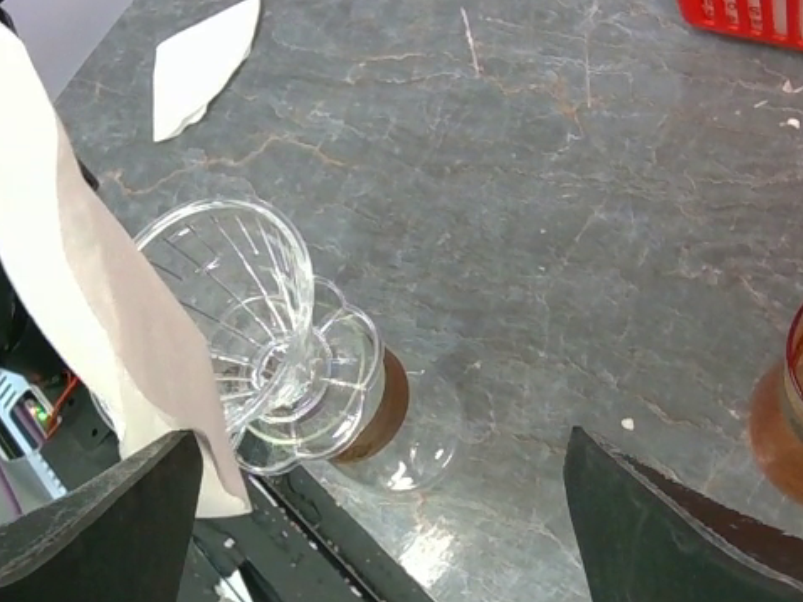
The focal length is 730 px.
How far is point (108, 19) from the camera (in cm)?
75.1
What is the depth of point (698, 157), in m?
0.438
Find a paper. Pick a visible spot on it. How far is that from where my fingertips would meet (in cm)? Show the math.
Where the fingertips would meet: at (380, 447), depth ≈ 14.9 cm
Paper: at (202, 52), depth ≈ 64.7 cm
Forward = object depth − fingertip depth = 64.7 − 14.9 = 49.8 cm
Right of the fingertips ≈ -16.7 cm
Down from the fingertips ≈ -29.4 cm
Straight-line distance = √(forward² + right² + down²) = √(49.8² + (-16.7)² + (-29.4)²) = 60.2 cm
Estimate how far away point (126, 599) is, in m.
0.108
